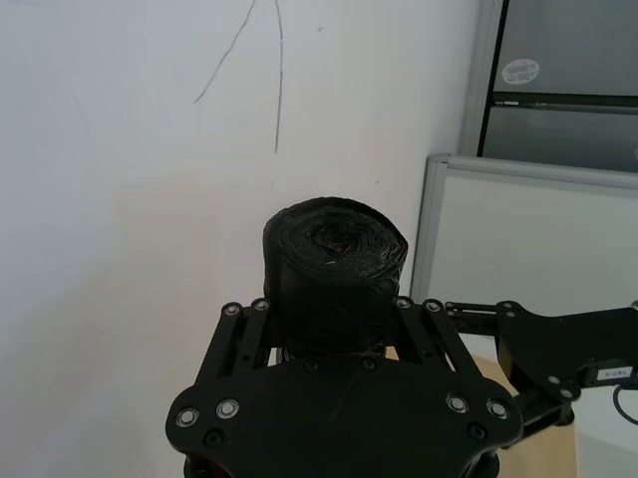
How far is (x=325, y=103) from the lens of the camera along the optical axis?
31.2 cm

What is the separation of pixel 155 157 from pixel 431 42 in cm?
44.2

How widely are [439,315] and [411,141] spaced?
1.387ft

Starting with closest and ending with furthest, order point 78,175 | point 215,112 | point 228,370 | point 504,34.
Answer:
point 228,370
point 78,175
point 215,112
point 504,34

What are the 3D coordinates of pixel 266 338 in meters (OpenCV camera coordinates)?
(-0.020, 0.037, 0.149)

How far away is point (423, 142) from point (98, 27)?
0.505m

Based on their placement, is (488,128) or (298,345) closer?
(298,345)

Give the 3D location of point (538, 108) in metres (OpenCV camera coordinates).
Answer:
(0.426, -0.256, 0.751)

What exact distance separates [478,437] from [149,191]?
17.3cm

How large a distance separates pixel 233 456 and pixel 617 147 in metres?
0.872

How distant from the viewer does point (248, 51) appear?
0.731 ft

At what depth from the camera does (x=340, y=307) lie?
13.6cm

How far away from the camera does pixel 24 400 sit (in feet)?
0.566

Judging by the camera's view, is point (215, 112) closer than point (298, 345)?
No

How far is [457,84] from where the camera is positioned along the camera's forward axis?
68.8 cm

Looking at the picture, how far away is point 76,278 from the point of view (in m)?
0.179

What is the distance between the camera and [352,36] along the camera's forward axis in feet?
1.052

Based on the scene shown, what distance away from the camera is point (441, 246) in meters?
0.649

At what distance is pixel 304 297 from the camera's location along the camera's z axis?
13.8cm

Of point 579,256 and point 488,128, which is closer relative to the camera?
point 579,256

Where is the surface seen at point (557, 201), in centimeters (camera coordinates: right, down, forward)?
(34.4, -5.5, 55.9)

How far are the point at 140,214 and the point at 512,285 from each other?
589mm

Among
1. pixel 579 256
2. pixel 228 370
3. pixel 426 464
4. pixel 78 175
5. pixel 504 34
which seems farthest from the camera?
pixel 504 34
